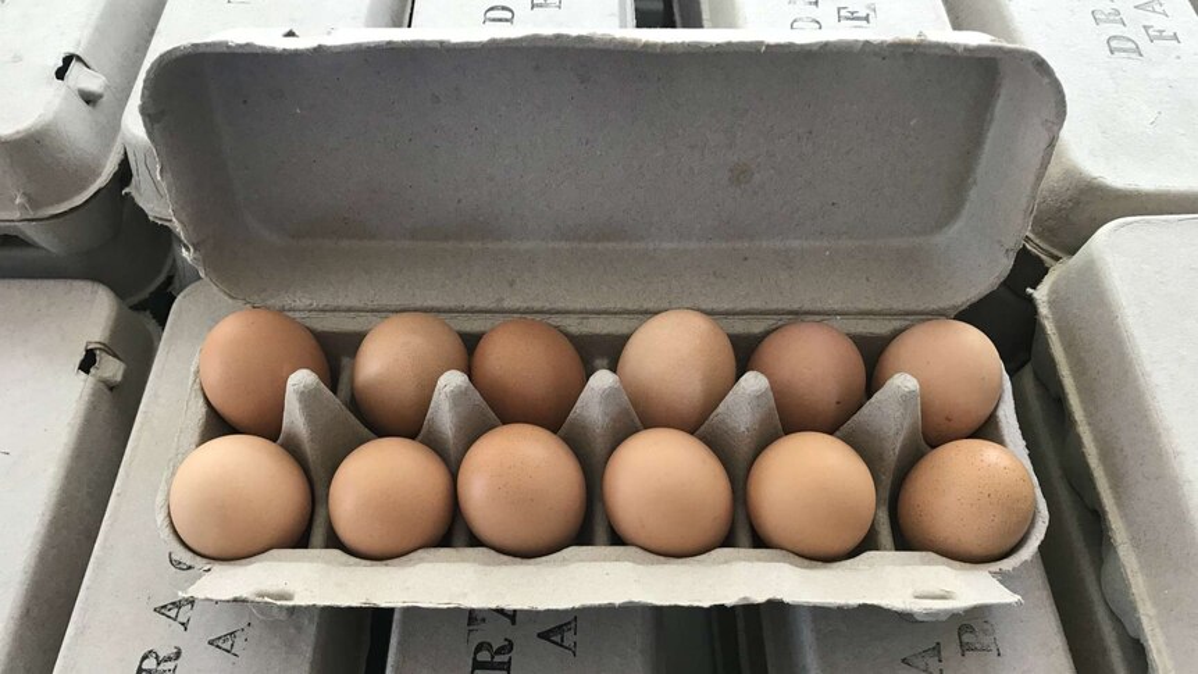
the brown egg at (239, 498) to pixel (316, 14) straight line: 22.5 centimetres
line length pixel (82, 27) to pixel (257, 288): 15.7 centimetres
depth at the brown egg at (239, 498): 40.0 centimetres
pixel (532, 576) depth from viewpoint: 38.8 centimetres
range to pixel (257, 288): 47.0 centimetres
